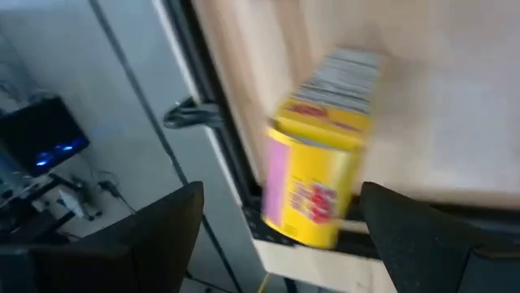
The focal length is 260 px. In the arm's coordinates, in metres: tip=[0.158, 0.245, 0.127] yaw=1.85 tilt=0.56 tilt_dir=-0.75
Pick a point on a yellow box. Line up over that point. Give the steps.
Yellow box: at (317, 133)
Going straight down, the gripper lands at: (298, 176)
Offset right in the picture ≈ 0.004 m
Offset up in the picture ≈ 0.022 m
Picture right, in the arm's axes = (cos(yaw), sin(yaw)) = (cos(1.85), sin(1.85)) = (-0.276, 0.961)
Picture up, in the arm's axes = (-sin(yaw), cos(yaw)) = (-0.961, -0.276)
Move = offset right × picture right + offset up × picture up = 0.004 × (-0.276, 0.961) + 0.022 × (-0.961, -0.276) = (-0.022, -0.002) m
Goal = tip + move = (0.158, 0.245) + (-0.022, -0.002) = (0.136, 0.243) m
Distance to move = √((-0.022)² + (-0.002)²) = 0.022 m
Already lined up (within 0.02 m)? 0.022 ≥ 0.02, so no
